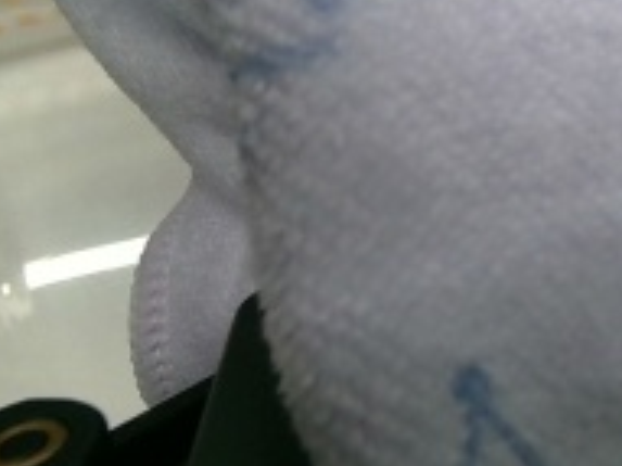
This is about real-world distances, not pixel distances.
The Euclidean distance from point <89, 337> to point <8, 27> measures 127 mm.
The distance from point <30, 148> to point <118, 174> is 37 mm.
Along the camera's viewing axis, point <86, 203> is 312 mm out.
Seen from the camera, point <76, 154> lies at a depth of 315 mm.
